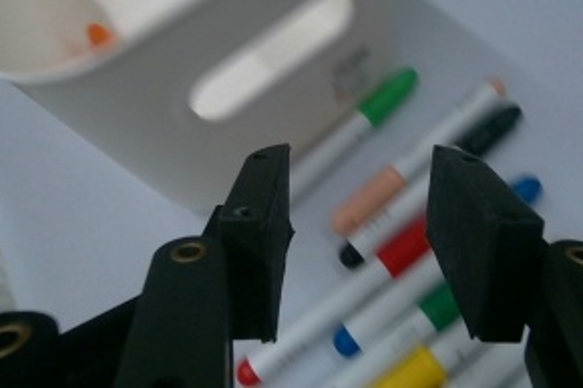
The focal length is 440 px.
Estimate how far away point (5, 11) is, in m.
0.22
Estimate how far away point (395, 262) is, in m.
0.22
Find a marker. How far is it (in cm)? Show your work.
Location: (485, 99)
Edges: (335, 229), (502, 83)
Size in pixels = √((502 - 335)² + (229 - 83)²) = 222 px
True size ≈ 13.4 cm
Distance = focal length · true size / size in pixels = 440 · 13.4 / 222 = 26.6 cm
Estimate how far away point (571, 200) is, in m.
0.24
